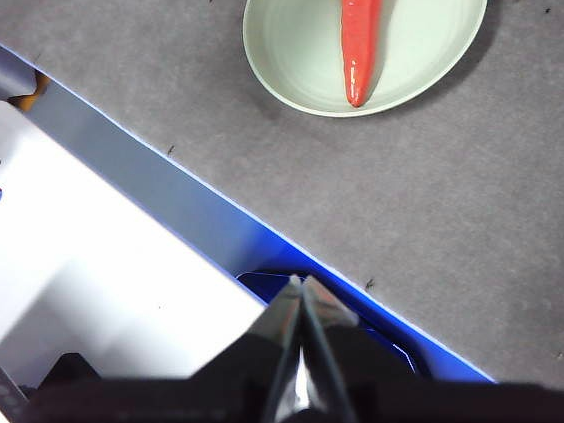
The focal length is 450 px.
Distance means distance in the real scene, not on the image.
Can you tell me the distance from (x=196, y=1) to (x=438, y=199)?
30.6cm

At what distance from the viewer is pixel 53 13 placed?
0.51m

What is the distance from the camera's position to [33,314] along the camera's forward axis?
42.9 cm

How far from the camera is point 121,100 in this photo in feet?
1.46

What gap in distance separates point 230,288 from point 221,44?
8.97 inches

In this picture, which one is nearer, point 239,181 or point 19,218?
point 239,181

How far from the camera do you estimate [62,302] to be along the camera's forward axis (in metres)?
0.42

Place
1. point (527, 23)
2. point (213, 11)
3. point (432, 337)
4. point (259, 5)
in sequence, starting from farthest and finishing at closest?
point (213, 11) > point (259, 5) > point (527, 23) > point (432, 337)

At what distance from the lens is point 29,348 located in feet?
1.39

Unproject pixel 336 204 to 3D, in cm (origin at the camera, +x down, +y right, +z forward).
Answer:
(-0.6, 4.3, 35.1)

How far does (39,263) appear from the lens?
439mm

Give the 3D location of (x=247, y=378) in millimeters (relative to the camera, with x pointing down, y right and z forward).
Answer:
(29, -6, 79)

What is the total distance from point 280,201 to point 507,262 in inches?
6.81

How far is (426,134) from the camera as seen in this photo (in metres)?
0.34

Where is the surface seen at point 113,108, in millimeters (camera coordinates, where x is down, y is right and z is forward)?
(-100, -163, 447)

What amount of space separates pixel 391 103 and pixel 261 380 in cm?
29.6

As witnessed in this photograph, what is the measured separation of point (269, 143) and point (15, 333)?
0.29m

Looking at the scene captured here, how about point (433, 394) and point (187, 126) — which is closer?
point (433, 394)

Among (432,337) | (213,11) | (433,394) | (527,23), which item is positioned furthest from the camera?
(213,11)

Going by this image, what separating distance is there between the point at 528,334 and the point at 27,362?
16.26 inches

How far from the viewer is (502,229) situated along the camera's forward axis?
1.002 feet

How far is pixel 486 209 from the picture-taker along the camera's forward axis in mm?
312

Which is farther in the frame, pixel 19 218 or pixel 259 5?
pixel 19 218
